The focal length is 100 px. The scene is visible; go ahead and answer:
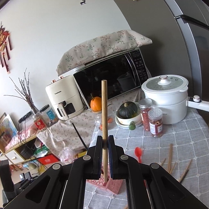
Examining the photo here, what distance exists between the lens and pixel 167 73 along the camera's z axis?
600 millimetres

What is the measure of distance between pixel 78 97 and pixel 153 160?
0.598 meters

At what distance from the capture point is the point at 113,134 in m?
0.492

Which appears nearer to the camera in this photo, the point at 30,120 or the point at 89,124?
the point at 89,124

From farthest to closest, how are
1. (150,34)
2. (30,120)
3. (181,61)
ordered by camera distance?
(30,120) → (150,34) → (181,61)

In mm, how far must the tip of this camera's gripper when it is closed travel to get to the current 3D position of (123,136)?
354

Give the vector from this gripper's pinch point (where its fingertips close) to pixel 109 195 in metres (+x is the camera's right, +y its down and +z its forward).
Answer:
(0.012, 0.247, 0.094)

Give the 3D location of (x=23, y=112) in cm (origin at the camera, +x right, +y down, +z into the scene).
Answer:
(-92.1, 6.0, 85.1)

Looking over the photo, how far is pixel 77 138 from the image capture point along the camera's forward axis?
0.708 m

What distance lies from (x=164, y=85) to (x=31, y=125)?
113.0 centimetres

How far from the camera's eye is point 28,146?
748 millimetres

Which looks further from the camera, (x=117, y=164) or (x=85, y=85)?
(x=85, y=85)

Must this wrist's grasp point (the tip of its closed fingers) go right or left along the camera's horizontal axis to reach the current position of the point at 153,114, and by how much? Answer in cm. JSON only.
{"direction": "right", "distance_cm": 17.6}

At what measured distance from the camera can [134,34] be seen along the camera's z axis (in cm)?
46.9

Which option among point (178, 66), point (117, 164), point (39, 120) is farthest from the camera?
point (39, 120)

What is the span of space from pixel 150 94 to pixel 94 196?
44.4cm

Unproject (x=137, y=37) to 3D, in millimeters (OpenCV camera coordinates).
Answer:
(190, -405, 470)

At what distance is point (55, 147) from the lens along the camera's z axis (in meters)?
0.709

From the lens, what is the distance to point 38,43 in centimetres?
67.0

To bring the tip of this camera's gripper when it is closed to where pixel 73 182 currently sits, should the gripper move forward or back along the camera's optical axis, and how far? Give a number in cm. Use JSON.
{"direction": "back", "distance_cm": 8.1}

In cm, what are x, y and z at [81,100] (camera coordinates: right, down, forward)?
(-16.7, -3.4, 71.4)

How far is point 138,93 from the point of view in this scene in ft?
2.185

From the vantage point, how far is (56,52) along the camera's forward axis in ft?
2.418

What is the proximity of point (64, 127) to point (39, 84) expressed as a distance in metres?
0.509

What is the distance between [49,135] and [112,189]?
0.661m

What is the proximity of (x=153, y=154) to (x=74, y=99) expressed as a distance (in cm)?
57.3
